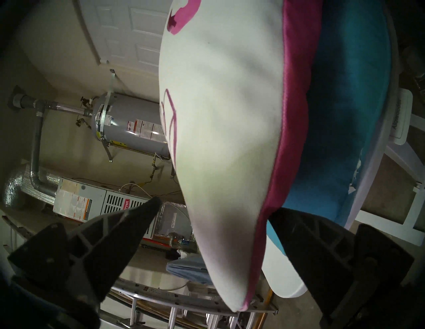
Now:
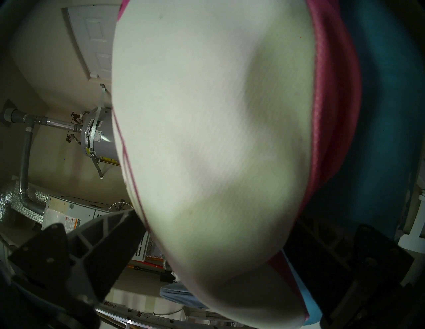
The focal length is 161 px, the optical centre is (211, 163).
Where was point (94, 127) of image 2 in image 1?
[104, 111]
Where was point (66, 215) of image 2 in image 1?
[78, 195]
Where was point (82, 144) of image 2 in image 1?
[93, 128]
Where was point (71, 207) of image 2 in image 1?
[83, 188]
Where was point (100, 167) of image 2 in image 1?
[110, 150]
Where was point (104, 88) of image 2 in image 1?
[114, 74]
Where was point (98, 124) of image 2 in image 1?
[108, 109]
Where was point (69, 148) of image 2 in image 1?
[78, 132]
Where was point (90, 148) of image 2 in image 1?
[101, 132]
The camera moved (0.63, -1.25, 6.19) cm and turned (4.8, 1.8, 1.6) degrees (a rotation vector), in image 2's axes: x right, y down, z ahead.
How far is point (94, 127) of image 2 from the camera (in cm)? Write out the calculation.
Same point in image 1: (104, 111)
Lens distortion: too large to triangulate
Depth by eye ≈ 157.2 cm
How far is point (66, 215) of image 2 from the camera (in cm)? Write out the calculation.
Same point in image 1: (78, 195)
Lens distortion: too large to triangulate
Depth by eye ≈ 119.5 cm
